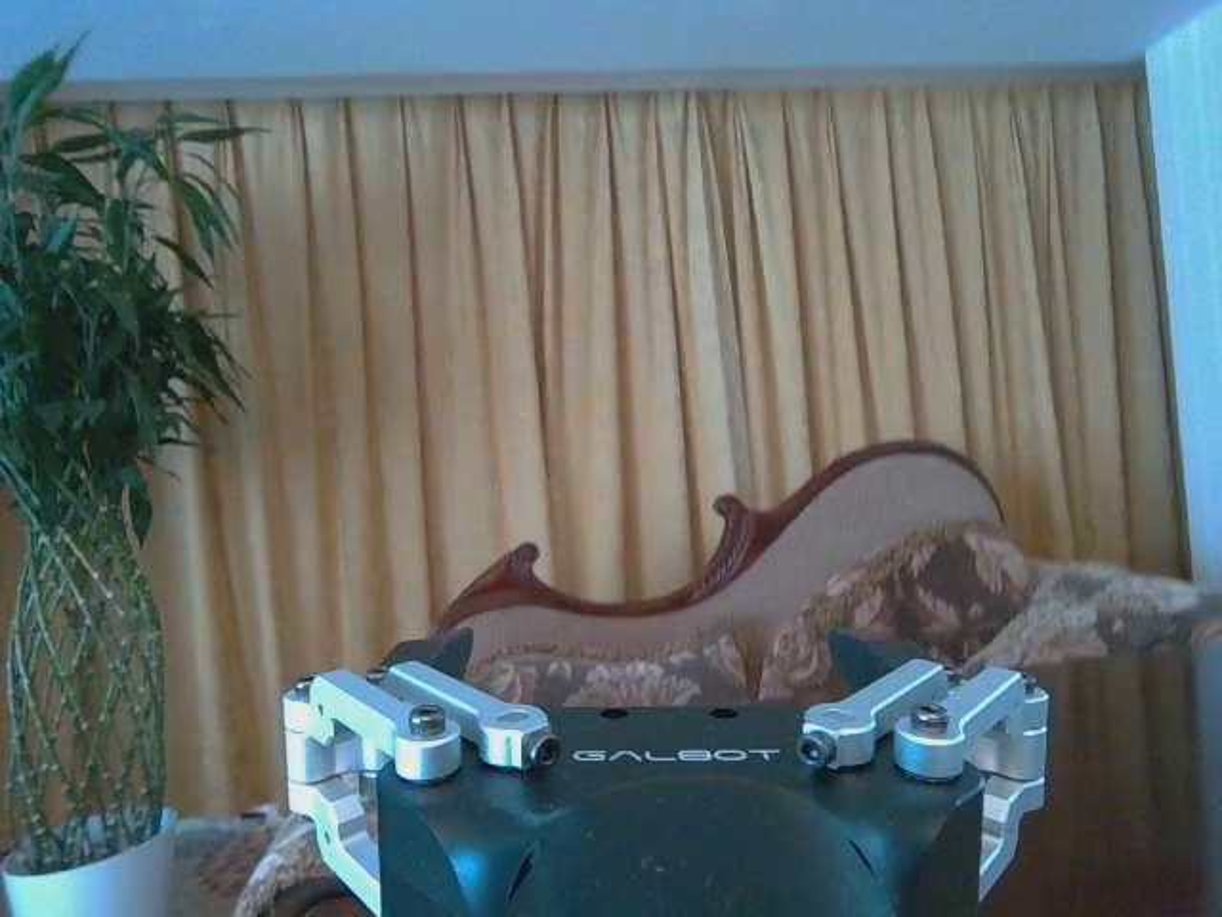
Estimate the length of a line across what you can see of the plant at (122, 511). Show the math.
Actual span ~ 165.6 cm
Edge pixels: (122, 128), (122, 847)
Apparent span = 847 - 128 = 719 px
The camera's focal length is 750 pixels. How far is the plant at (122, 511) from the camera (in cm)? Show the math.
Distance = focal length * actual span / apparent span = 750 * 165.6 / 719 = 172.7 cm
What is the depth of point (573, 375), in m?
2.55
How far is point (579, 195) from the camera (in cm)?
256.0
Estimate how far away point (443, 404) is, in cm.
249.3
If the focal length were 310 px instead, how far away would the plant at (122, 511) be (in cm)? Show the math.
Distance = focal length * actual span / apparent span = 310 * 165.6 / 719 = 71.4 cm
